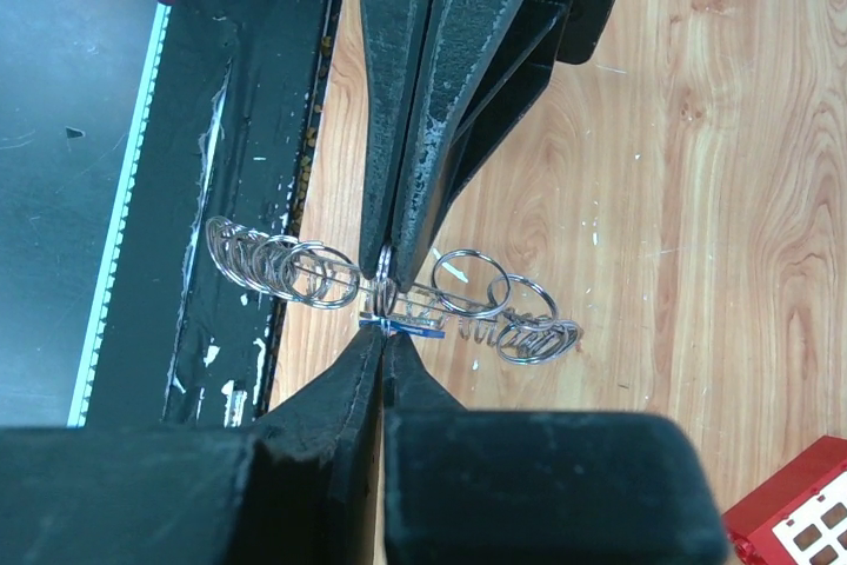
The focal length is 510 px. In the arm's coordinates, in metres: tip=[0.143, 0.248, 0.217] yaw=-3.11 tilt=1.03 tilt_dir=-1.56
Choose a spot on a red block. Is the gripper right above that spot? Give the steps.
Red block: pixel (824, 514)
Going straight down, the gripper lands at: (391, 351)
Gap right in the image ≈ 0.261 m
Gap up in the image ≈ -0.100 m
Image right, in the arm's axes = (cos(yaw), sin(yaw)) = (cos(-3.11), sin(-3.11)) = (-1.000, -0.032)
Image up, in the arm's axes = (-sin(yaw), cos(yaw)) = (0.032, -1.000)
Move = gap right × image right + gap up × image up = 0.261 × (-1.000, -0.032) + (-0.100) × (0.032, -1.000) = (-0.264, 0.092) m
New position = tip + move = (0.143, 0.248) + (-0.264, 0.092) = (-0.121, 0.340) m
Distance to move = √((-0.264)² + 0.092²) = 0.280 m
Lined up (within 0.02 m)? 0.280 ≥ 0.02, so no
